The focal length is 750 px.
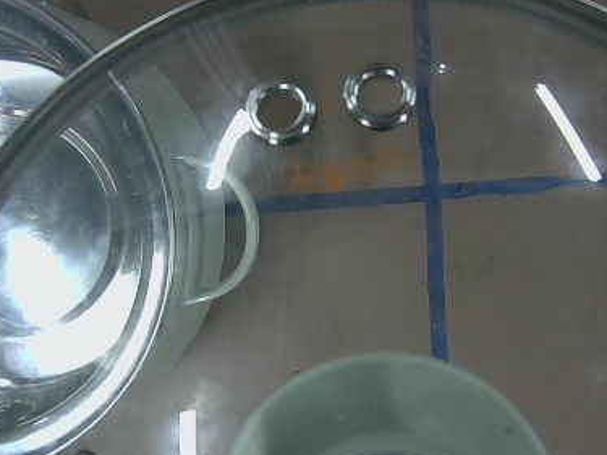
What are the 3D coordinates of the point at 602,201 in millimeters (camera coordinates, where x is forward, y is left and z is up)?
(437, -177, 15)

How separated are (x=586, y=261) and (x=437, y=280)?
0.090m

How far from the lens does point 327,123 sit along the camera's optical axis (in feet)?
1.373

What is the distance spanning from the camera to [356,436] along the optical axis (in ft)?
0.481

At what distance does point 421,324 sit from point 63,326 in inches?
8.36

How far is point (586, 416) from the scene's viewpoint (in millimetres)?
455

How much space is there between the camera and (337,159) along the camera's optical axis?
43.9 cm

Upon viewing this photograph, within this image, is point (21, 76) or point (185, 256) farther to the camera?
point (21, 76)

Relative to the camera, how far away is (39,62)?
41.4 centimetres

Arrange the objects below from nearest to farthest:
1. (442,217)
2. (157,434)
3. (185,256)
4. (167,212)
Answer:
(167,212), (185,256), (442,217), (157,434)

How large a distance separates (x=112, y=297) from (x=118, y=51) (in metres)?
0.212

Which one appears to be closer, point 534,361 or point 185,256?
point 185,256

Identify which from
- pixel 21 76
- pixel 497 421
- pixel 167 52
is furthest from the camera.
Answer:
pixel 21 76

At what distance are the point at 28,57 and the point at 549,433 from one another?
0.375 metres

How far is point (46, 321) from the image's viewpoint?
38.3 centimetres

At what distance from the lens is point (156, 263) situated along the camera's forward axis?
363mm

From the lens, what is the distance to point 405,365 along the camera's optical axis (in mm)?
153

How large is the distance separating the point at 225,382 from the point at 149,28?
305mm

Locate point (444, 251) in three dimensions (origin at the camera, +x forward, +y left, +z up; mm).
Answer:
(461, -87, -15)

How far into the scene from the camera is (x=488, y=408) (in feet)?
0.492

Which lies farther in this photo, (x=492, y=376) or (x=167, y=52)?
(x=492, y=376)

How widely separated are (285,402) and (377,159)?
0.305 m

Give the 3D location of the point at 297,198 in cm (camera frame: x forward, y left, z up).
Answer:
(44.0, 0.4, 1.7)
